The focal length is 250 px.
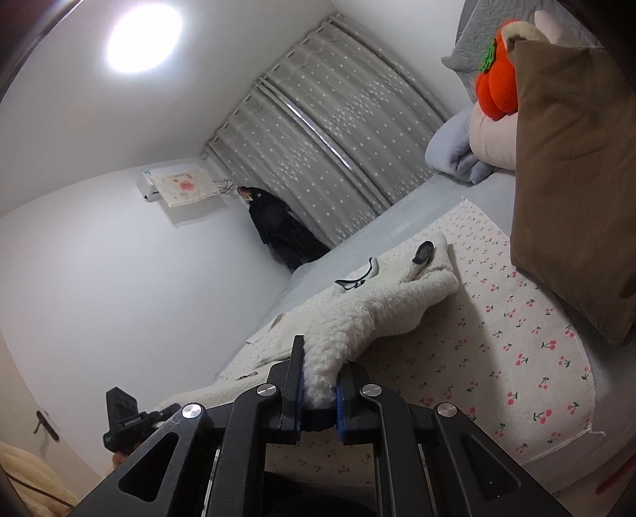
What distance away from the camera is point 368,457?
23.8cm

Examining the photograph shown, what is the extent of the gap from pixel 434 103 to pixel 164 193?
9.680ft

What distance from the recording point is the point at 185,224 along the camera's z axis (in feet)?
7.185

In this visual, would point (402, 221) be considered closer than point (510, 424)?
No

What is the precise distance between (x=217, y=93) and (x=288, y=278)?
2.418m

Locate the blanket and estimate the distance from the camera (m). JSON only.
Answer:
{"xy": [516, 357], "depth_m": 0.188}

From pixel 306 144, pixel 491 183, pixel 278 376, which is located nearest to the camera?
pixel 278 376

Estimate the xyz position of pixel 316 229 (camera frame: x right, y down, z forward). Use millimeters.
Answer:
(-54, -615, 2866)

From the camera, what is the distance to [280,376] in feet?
0.302

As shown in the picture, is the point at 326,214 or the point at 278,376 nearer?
the point at 278,376

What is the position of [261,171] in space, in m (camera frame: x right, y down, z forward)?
(-0.732, -1.357, 2.763)

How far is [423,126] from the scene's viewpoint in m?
2.096

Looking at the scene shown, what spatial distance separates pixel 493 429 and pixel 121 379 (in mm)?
1828

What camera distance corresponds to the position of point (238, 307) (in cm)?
219.1

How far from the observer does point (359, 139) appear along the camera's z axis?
7.619 feet

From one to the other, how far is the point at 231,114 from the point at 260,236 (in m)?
1.727

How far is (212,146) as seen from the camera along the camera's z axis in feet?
9.083

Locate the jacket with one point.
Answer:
(377, 302)

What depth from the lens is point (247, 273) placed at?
2485 millimetres
